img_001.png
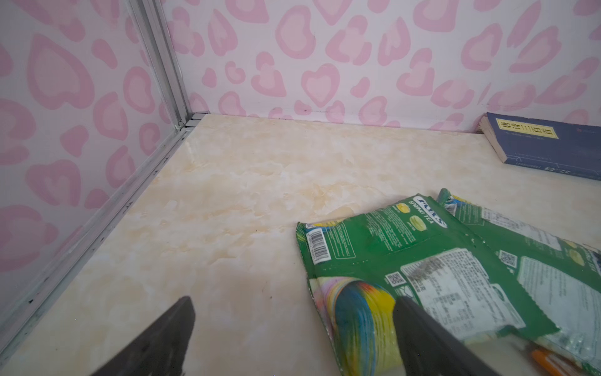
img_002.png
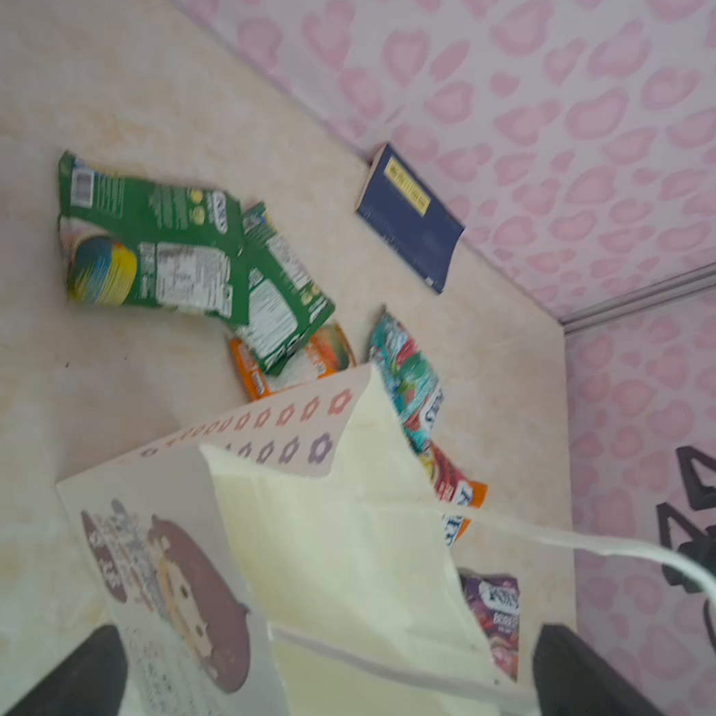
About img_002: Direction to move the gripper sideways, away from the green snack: right.
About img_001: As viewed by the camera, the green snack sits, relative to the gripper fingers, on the right.
